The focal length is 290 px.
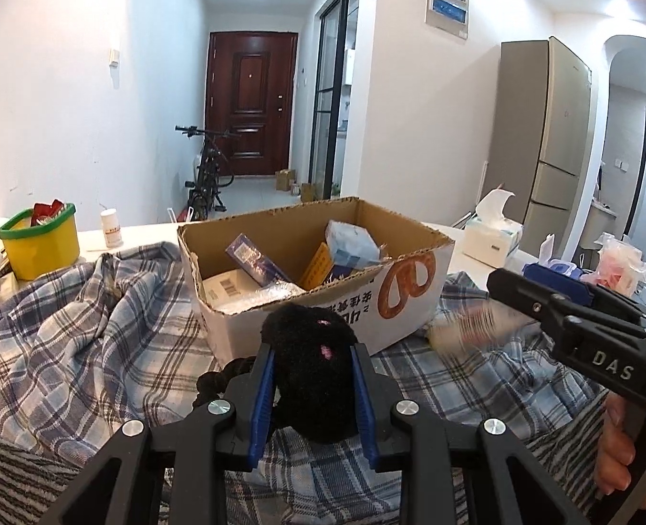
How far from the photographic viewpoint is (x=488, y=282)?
154 millimetres

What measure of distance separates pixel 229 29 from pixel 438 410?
174.32 inches

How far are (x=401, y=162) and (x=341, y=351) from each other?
66.48 inches

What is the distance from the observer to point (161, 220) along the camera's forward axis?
1.847m

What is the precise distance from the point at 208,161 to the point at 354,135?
126.5 centimetres

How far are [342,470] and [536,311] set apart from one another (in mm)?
150

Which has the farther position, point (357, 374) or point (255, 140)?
point (255, 140)

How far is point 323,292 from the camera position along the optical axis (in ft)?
0.584

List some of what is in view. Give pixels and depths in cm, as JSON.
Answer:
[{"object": "plaid cloth", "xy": [75, 335], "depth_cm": 19.5}]

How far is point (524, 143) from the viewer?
4.525ft

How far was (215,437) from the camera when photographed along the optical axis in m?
0.061

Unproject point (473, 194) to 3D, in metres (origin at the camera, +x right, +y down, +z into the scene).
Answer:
(1.059, -0.482, 1.837)

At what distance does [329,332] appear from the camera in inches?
4.65

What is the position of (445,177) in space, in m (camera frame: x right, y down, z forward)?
(0.792, -0.550, 1.723)

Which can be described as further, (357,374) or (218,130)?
(218,130)

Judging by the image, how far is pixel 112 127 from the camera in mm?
952

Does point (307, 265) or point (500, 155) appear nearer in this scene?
point (307, 265)

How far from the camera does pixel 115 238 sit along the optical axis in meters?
0.398
